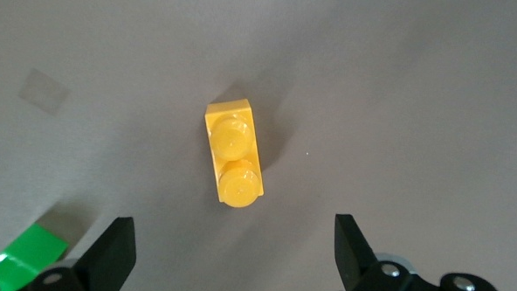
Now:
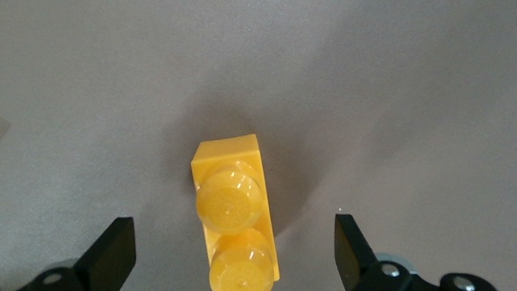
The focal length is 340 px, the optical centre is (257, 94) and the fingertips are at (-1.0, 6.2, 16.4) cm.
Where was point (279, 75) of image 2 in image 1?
[264, 57]
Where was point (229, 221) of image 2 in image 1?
[231, 150]
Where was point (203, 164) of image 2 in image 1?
[212, 116]
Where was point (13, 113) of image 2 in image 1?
[72, 82]
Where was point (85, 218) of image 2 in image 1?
[124, 159]
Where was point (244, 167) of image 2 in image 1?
[241, 118]
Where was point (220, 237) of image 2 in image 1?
[224, 164]
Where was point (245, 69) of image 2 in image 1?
[241, 52]
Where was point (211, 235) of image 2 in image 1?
[218, 162]
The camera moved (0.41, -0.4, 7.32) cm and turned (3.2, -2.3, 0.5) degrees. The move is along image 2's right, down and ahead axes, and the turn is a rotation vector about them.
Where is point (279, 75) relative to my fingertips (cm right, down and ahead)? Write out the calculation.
Same point in image 1: (264, 57)
Lens distortion: small
Without the rotation = (264, 57) rotated by (-3.2, 2.3, -0.5) degrees = (277, 76)
Shift in x = 277 - 279 = -2 px, too small to triangulate
Depth ≈ 18.5 cm
Right of the camera = (x - centre x) · depth / focal length = (279 - 257) · 18.5 / 340 = 1.2 cm
Down from the camera = (y - centre y) · depth / focal length = (75 - 94) · 18.5 / 340 = -1.0 cm
Offset = (right, down, depth) - fingertips = (1.2, -1.0, 18.5) - (-1.0, 6.2, 16.4) = (2.2, -7.2, 2.1) cm
Between the fingers? no
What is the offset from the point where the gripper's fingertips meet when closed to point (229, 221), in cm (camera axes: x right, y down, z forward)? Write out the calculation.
Same point in image 1: (231, 150)
Lens distortion: small
Without the rotation = (231, 150) rotated by (-3.2, 2.3, -0.5) degrees = (245, 170)
Shift in y = 170 - 221 = -51 px
Pixels from centre = 170 - 94 = 76 px
Depth = (focal length · move down - pixels from centre · move ahead) / shift = (340 · (-0.4) - 76 · 7.32) / (-51) = (-136 - 556.32) / (-51) = -692.32 / (-51) = 13.6 cm
Right of the camera = (x - centre x) · depth / focal length = (229 - 257) · 13.6 / 340 = -1.1 cm
Down from the camera = (y - centre y) · depth / focal length = (221 - 94) · 13.6 / 340 = 5.1 cm
Offset = (right, down, depth) - fingertips = (-1.1, 5.1, 13.6) - (-1.0, 6.2, 16.4) = (-0.1, -1.1, -2.8) cm
Between the fingers? maybe
